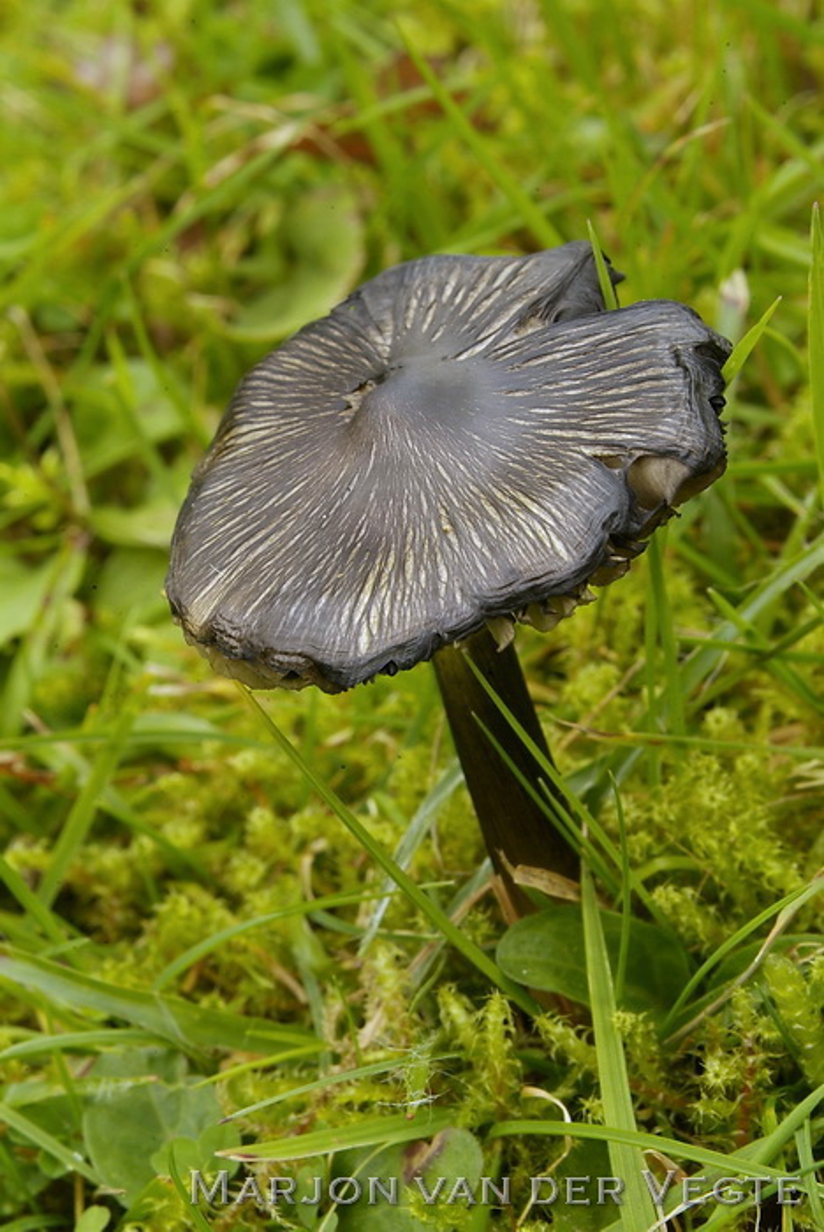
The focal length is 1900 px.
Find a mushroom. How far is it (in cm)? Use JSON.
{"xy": [448, 491], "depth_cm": 15.9}
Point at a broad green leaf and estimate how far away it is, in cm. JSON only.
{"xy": [566, 960], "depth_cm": 18.0}
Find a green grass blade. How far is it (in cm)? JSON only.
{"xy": [613, 1065], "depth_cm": 17.0}
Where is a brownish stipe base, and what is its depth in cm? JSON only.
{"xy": [490, 770], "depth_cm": 18.2}
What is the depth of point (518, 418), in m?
0.163
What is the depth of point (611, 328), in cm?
16.7
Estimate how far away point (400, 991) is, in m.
0.191
